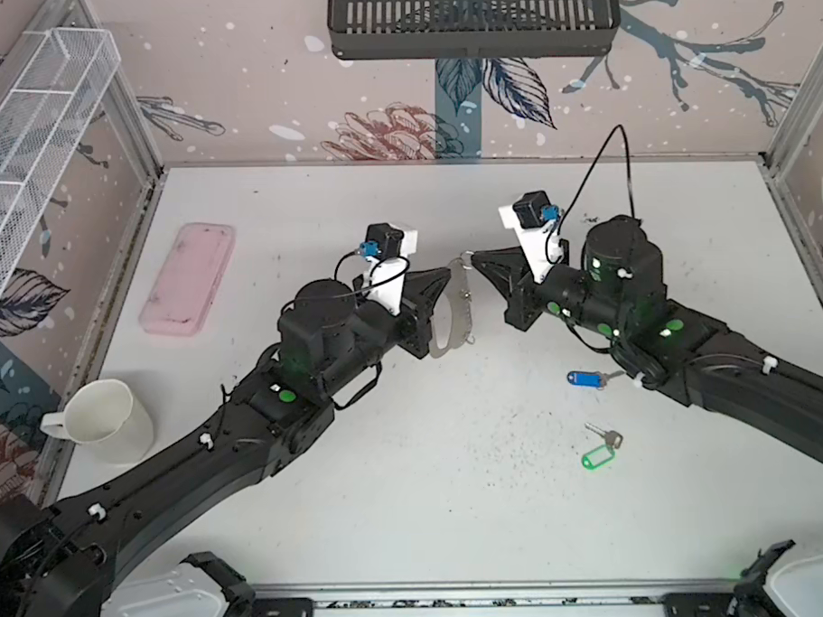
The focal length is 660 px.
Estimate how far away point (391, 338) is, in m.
0.691
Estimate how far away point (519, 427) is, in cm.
91.3
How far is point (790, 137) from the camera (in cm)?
121.7
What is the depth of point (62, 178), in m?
0.812
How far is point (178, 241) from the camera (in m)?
1.113
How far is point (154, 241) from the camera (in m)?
1.148
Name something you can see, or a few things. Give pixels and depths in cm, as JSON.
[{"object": "green tagged key", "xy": [598, 456], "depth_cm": 88.3}, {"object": "white wire mesh shelf", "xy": [33, 120], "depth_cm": 87.9}, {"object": "white paper cup", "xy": [101, 407], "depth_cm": 82.8}, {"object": "pink plastic case", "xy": [180, 302], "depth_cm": 103.0}]
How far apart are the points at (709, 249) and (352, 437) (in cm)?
66.3
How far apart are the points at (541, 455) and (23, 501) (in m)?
0.623
